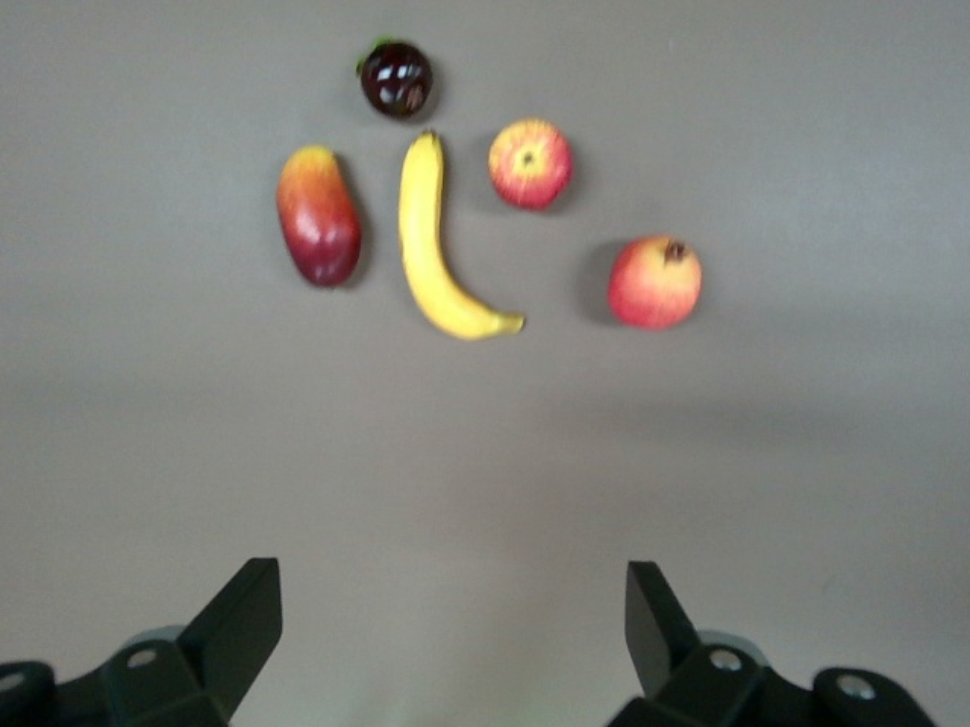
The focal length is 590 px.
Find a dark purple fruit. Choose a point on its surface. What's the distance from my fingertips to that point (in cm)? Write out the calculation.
Where the fingertips would meet: at (453, 592), depth ≈ 16.4 cm
Dark purple fruit: at (396, 71), depth ≈ 47.3 cm
Forward = object depth - fingertip depth = 47.3 - 16.4 = 30.9 cm
Right of the fingertips ≈ -6.5 cm
Down from the fingertips ≈ -30.4 cm
Distance = sqrt(forward^2 + right^2 + down^2) = sqrt(30.9^2 + (-6.5)^2 + (-30.4)^2) = 43.8 cm
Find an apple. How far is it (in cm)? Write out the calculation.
Position in the image: (655, 276)
Edge pixels: (654, 237), (654, 329)
Apparent span = 329 - 237 = 92 px
Physical span ≈ 7.6 cm
Distance from the camera = focal length * physical span / apparent span = 590 * 7.6 / 92 = 48.7 cm
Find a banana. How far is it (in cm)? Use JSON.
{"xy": [446, 303], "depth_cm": 52.5}
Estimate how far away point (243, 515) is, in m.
0.620
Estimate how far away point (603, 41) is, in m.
0.504
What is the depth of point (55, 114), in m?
0.541
